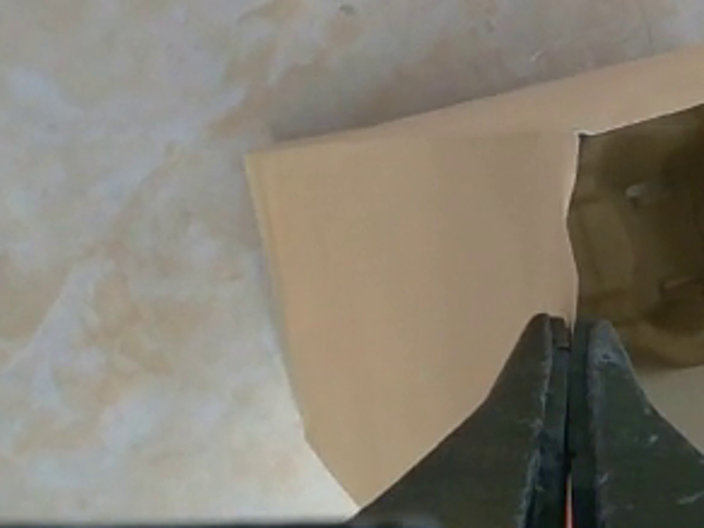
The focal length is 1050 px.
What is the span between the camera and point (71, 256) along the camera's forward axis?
420mm

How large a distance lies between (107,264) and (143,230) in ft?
0.059

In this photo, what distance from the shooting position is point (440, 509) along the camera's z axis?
83 millimetres

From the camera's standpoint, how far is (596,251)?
42.4 cm

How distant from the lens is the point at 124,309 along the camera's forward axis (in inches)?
16.67

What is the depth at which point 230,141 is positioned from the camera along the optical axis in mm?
423

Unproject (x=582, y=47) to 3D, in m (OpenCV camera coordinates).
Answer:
(0.099, -0.093, 0.434)

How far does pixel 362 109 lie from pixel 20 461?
18.4 centimetres

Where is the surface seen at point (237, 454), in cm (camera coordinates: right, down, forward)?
(-4.2, 7.4, 43.1)

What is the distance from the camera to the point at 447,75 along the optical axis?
1.408ft

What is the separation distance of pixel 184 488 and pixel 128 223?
0.105 m

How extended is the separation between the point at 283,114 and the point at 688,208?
169 millimetres

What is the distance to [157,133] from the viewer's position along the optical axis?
420 millimetres

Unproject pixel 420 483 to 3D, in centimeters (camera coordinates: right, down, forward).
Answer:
(0.6, 1.9, 9.0)

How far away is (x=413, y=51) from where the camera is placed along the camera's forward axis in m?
0.427

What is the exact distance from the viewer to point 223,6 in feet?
1.374

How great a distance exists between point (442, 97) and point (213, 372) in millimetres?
142

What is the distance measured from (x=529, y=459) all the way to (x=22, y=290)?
35.2cm
